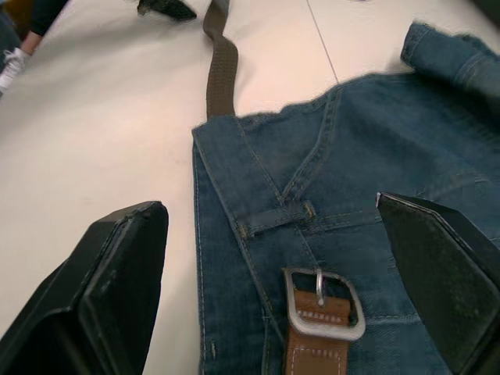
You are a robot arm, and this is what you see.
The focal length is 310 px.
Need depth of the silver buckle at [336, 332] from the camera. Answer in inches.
5.7 inches
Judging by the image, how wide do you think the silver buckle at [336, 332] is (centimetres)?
3.9 centimetres
